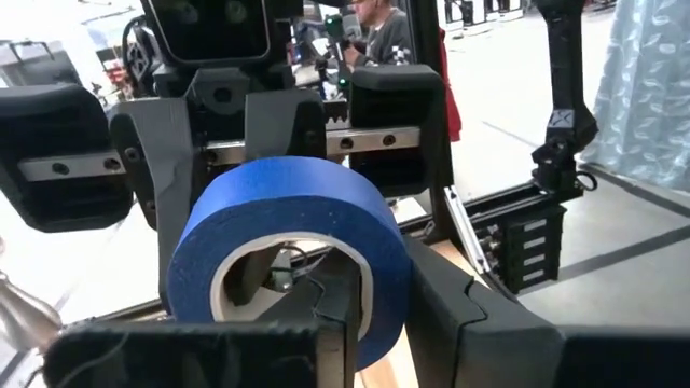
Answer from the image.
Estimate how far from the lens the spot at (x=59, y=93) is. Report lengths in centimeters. 13.6 cm
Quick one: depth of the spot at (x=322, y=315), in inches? 2.4 in
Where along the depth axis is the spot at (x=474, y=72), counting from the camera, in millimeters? 4490 mm
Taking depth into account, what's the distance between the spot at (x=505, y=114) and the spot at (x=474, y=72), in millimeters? 1278 mm
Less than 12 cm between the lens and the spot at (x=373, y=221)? Yes
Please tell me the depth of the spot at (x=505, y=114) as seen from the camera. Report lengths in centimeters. 348.2 cm
